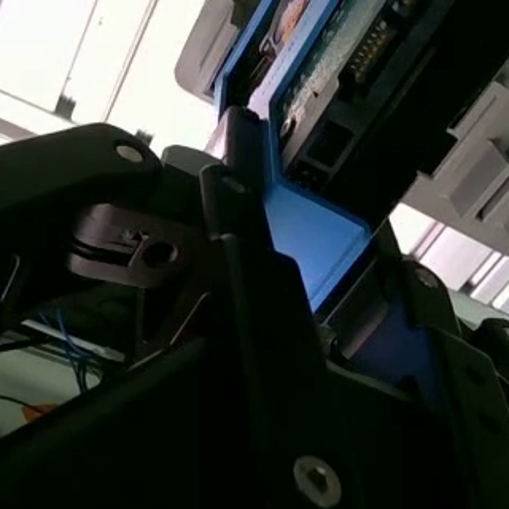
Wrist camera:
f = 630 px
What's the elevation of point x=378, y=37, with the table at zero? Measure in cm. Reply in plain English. Its height is 16.3 cm.
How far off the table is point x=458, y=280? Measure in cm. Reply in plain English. It's 0.0 cm up.
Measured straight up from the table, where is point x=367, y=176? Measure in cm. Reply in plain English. Its height is 16.9 cm.
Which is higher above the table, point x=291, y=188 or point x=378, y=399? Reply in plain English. Point x=378, y=399 is higher.
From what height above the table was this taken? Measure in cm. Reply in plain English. It's 28.3 cm up.
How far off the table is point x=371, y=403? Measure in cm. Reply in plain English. Its height is 22.3 cm.
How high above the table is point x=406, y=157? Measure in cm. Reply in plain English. Its height is 17.0 cm.
